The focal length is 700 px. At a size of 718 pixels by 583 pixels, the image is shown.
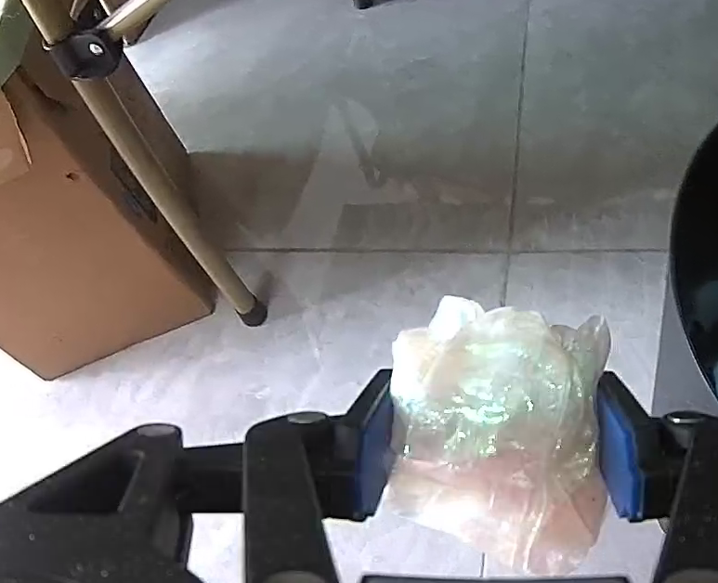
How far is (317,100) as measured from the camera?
72.5 cm

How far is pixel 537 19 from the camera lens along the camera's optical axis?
2.301 ft

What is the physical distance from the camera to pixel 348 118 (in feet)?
2.296

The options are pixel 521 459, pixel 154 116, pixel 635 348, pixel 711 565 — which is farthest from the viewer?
pixel 154 116

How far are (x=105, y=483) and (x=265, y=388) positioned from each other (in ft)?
1.600

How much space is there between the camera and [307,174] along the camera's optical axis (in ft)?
2.215

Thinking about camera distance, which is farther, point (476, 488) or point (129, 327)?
point (129, 327)

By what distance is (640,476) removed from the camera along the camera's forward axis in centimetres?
9.5

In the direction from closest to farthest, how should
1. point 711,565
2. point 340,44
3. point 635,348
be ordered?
point 711,565
point 635,348
point 340,44

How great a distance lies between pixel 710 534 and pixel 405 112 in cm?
64.8

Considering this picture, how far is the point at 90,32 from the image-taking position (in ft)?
1.110

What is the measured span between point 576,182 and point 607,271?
0.095m

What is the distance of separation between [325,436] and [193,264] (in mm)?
520

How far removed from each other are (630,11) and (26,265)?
0.647 metres

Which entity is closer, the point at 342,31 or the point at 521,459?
the point at 521,459

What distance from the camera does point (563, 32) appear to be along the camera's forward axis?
68.0 cm

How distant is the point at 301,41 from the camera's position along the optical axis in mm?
787

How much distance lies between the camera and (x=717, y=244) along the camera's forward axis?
318 mm

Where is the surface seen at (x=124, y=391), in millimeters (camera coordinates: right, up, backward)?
(-219, -94, -612)

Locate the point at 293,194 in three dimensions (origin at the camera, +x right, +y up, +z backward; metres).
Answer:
(-0.065, 0.092, -0.668)

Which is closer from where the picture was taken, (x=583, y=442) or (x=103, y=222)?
(x=583, y=442)

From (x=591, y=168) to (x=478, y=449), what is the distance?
0.510 meters

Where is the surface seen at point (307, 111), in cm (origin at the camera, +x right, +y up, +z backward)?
(-5.8, 18.8, -72.0)
